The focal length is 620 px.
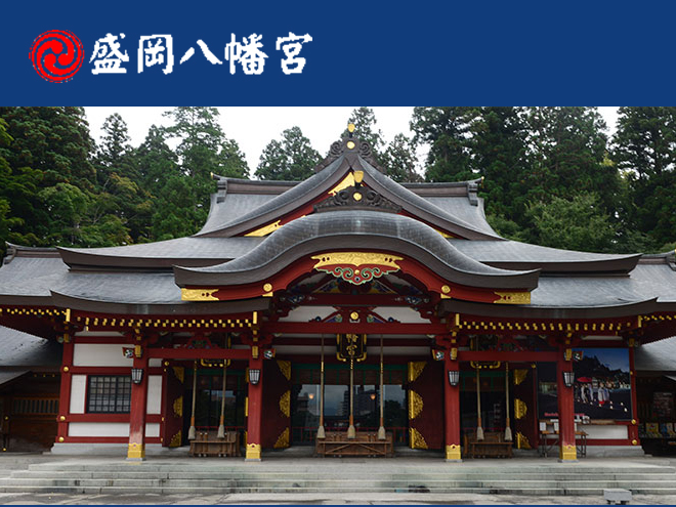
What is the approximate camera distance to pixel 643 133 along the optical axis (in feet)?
134

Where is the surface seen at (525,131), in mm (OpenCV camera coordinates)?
(14578, -9454, 48031)

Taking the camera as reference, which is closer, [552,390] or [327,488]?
[327,488]

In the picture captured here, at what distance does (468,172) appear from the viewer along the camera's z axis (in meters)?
44.3

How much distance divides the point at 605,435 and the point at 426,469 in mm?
6253

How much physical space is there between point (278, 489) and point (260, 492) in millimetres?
348

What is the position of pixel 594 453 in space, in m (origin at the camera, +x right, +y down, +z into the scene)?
(6.71, 5.23, 16.20)

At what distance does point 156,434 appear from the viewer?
16219 millimetres

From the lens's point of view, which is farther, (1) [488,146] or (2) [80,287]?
(1) [488,146]

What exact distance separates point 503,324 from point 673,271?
863 centimetres

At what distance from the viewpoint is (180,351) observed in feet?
47.1

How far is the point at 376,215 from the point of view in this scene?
1416 cm

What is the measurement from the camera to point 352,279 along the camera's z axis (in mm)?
13703

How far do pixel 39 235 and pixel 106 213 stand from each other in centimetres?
1011

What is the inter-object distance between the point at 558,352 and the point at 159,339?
9814mm

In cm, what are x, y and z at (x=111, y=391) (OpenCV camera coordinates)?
(-598, 365, 1633)

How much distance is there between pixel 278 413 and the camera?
55.0 feet

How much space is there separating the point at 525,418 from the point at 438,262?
6.03 m

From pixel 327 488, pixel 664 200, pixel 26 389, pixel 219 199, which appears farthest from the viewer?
pixel 664 200

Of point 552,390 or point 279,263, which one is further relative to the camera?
point 552,390

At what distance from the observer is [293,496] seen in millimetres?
11844

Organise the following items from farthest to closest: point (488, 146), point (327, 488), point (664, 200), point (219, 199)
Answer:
1. point (488, 146)
2. point (664, 200)
3. point (219, 199)
4. point (327, 488)

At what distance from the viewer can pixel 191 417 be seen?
16.7 m
